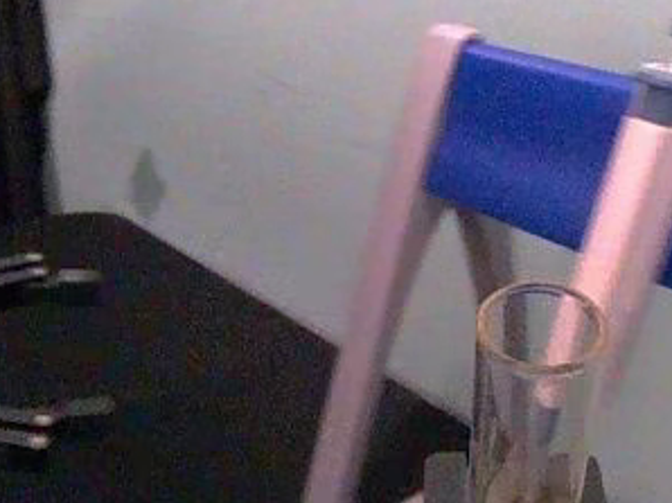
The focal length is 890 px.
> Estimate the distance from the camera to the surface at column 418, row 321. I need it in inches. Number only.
23.9
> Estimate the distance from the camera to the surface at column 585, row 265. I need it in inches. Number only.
11.3
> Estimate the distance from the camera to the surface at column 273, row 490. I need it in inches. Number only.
20.6
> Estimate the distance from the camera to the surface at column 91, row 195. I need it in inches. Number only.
38.3
